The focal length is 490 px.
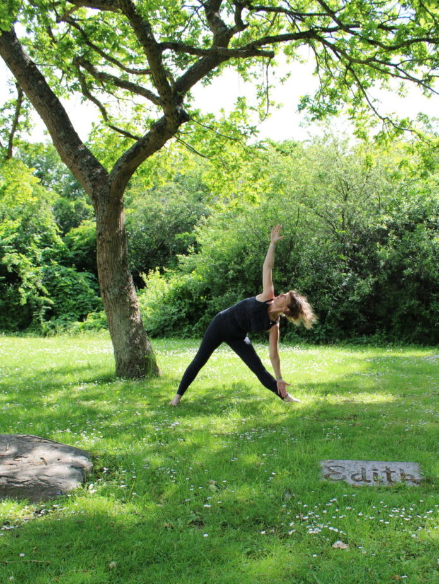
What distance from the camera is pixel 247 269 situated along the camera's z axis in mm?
21312

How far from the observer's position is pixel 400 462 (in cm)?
556

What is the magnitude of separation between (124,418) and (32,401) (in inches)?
88.4

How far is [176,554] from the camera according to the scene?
3879 millimetres

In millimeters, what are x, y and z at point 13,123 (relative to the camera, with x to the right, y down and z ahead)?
(-5811, -4752, 13961)

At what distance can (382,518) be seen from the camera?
14.1 feet

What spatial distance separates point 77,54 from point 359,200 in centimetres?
1236

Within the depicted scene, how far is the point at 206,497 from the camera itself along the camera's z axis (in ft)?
15.9

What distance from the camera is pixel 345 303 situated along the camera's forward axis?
19391 millimetres

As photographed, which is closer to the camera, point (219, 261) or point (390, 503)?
point (390, 503)

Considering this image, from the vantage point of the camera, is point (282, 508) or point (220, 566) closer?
point (220, 566)

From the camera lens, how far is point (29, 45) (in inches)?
487

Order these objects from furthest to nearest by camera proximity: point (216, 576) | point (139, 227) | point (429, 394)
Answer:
1. point (139, 227)
2. point (429, 394)
3. point (216, 576)

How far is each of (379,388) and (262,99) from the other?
27.0ft

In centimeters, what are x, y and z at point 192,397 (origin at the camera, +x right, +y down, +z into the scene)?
(-49, 194, 909)

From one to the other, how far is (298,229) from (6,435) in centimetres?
1634

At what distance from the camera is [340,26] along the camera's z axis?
30.8ft

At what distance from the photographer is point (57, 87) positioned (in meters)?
14.1

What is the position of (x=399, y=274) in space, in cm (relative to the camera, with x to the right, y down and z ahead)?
(713, -70, 1959)

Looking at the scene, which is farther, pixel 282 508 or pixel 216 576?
pixel 282 508

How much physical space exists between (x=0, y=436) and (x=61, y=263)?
28.0 m

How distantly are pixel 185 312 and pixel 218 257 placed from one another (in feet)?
10.1

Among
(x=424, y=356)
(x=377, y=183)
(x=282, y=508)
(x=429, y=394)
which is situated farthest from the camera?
(x=377, y=183)
